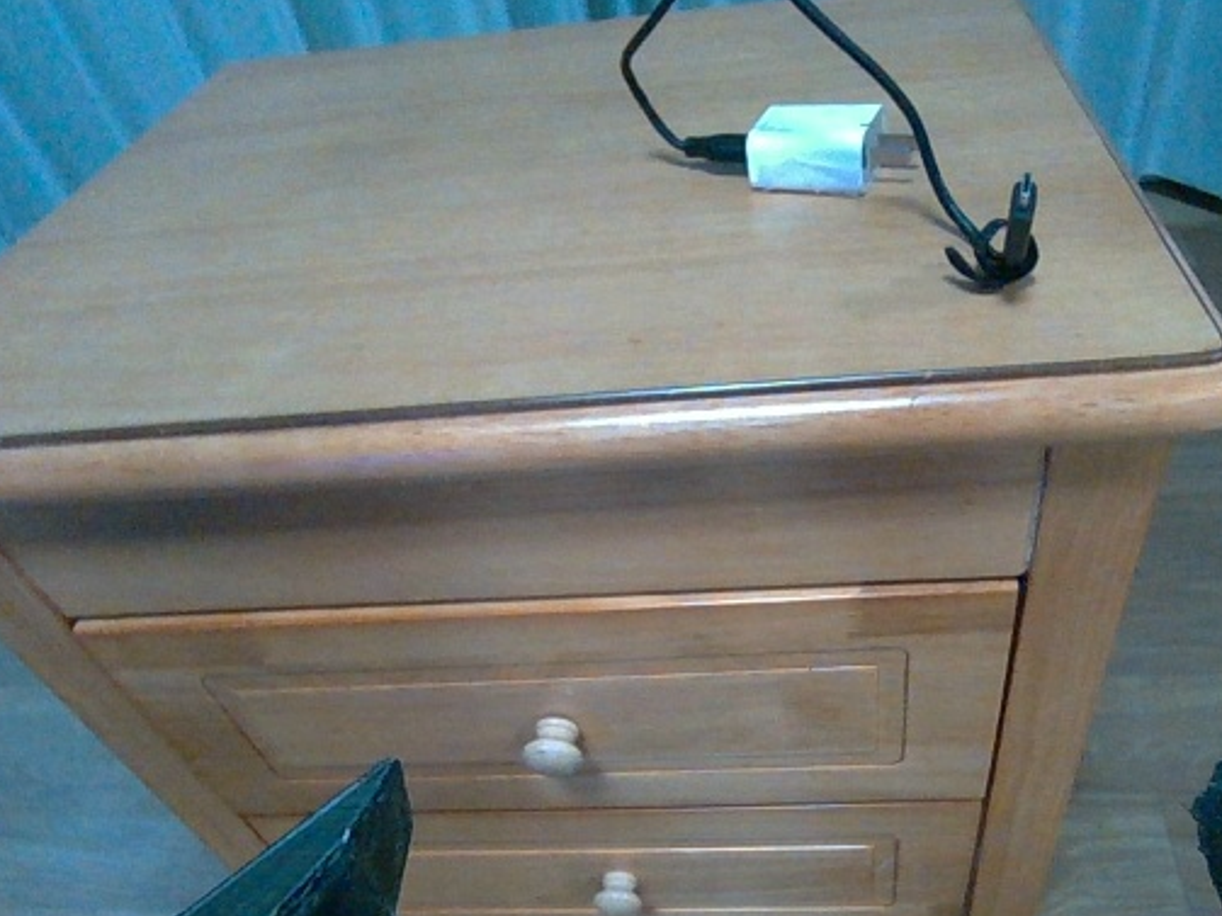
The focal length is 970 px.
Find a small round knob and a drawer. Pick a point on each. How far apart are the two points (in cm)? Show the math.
Small round knob: at (550, 751), depth ≈ 39.5 cm
Drawer: at (798, 696), depth ≈ 39.2 cm
Difference across the image ≈ 10.3 cm
Depth difference = 39.5 − 39.2 = 0.3 cm
Total distance = √(difference across the image² + depth difference²) = √(10.3² + 0.3²) = 10.3 cm
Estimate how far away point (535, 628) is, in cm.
36.8
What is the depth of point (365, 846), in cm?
8.7
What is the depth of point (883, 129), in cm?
37.4
